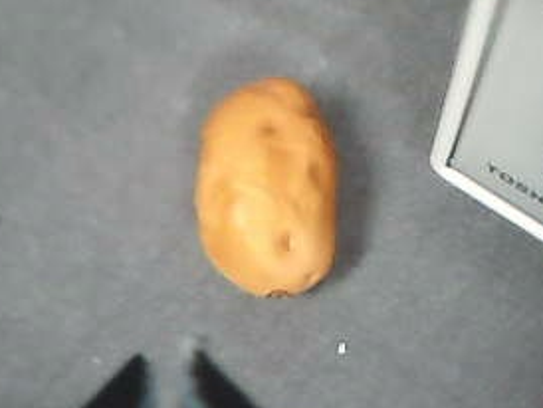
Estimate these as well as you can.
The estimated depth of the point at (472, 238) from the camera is 40.0 cm.
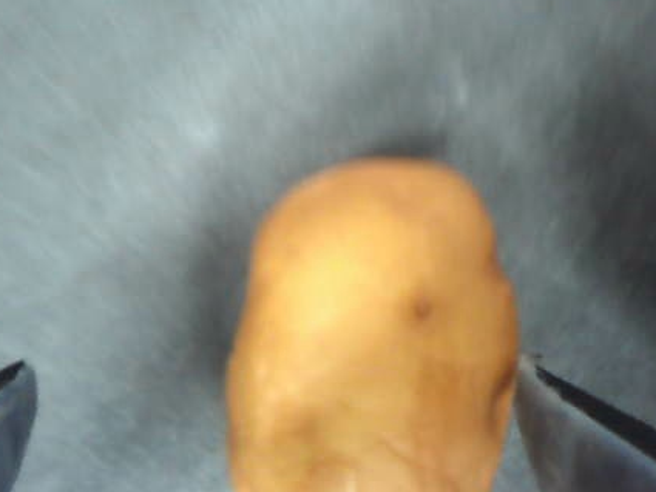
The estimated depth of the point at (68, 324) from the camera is 16.8 cm.
